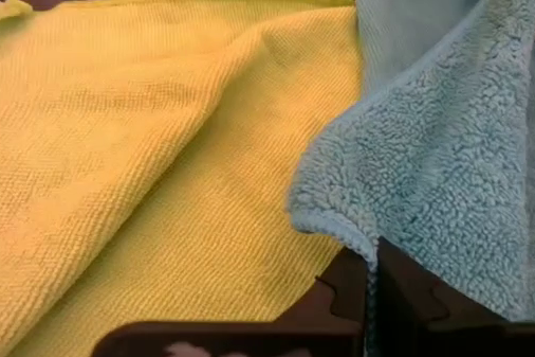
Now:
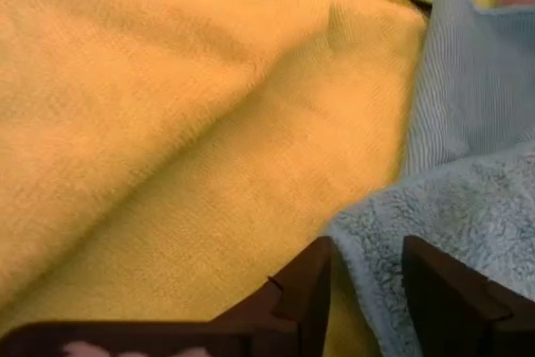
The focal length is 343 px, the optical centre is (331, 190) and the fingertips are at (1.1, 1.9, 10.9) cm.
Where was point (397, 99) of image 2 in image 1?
[350, 83]
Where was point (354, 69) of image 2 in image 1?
[306, 74]
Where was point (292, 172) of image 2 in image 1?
[260, 167]
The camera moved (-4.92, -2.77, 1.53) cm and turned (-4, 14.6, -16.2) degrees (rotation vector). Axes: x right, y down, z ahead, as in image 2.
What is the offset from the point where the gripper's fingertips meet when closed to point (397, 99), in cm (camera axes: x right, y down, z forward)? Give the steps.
Match in image 1: (350, 83)
Lens distortion: small
Without the rotation = (350, 83) rotated by (4, -14.6, 16.2) degrees = (296, 53)
Shift in x = 296 - 397 = -101 px
Pixels from centre = 296 - 331 = -35 px
Depth = (focal length * move right - pixels from centre * move ahead) / shift = (343 * (-4.92) - (-35) * 1.53) / (-101) = (-1687.56 - (-53.55)) / (-101) = -1634.01 / (-101) = 16.2 cm
Right of the camera = (x - centre x) * depth / focal length = (397 - 331) * 16.2 / 343 = 3.1 cm
Down from the camera = (y - centre y) * depth / focal length = (99 - 190) * 16.2 / 343 = -4.3 cm
From the fingertips = (right, down, depth) - fingertips = (3.1, -4.3, 16.2) - (1.1, 1.9, 10.9) = (2.0, -6.2, 5.3) cm
If I closed now, would that point be between the fingertips? no
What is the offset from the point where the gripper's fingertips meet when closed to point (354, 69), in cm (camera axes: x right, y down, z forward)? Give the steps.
Match in image 1: (306, 74)
Lens distortion: small
Without the rotation = (306, 74) rotated by (4, -14.6, 16.2) degrees = (254, 26)
Shift in x = 254 - 354 = -100 px
Pixels from centre = 254 - 331 = -77 px
Depth = (focal length * move right - pixels from centre * move ahead) / shift = (343 * (-4.92) - (-77) * 1.53) / (-100) = (-1687.56 - (-117.81)) / (-100) = -1569.75 / (-100) = 15.7 cm
Right of the camera = (x - centre x) * depth / focal length = (354 - 331) * 15.7 / 343 = 1.1 cm
Down from the camera = (y - centre y) * depth / focal length = (69 - 190) * 15.7 / 343 = -5.5 cm
From the fingertips = (right, down, depth) - fingertips = (1.1, -5.5, 15.7) - (1.1, 1.9, 10.9) = (0.0, -7.4, 4.8) cm
If I closed now, would that point be between the fingertips? no
